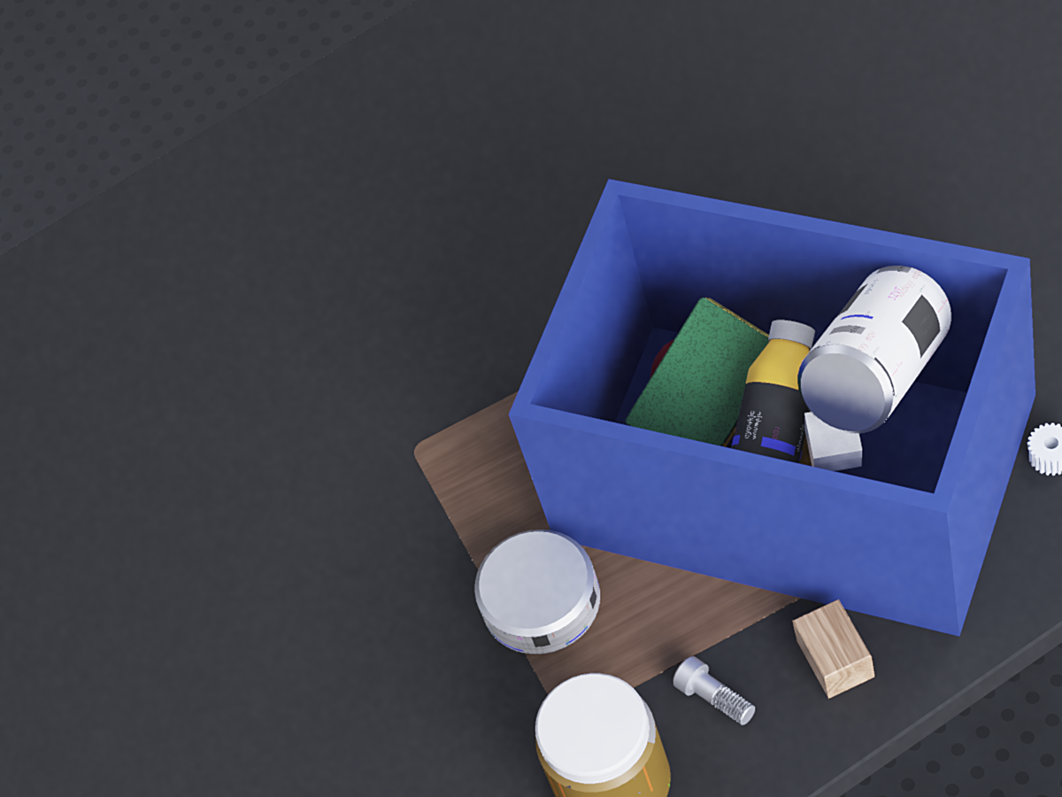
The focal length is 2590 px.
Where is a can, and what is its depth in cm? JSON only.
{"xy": [874, 349], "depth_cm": 166.2}
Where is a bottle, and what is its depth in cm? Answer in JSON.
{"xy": [775, 396], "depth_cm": 174.1}
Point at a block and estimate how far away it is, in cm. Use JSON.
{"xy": [831, 446], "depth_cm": 171.2}
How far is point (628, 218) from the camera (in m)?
1.826
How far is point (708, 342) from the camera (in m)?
1.797
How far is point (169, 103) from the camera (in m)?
3.249
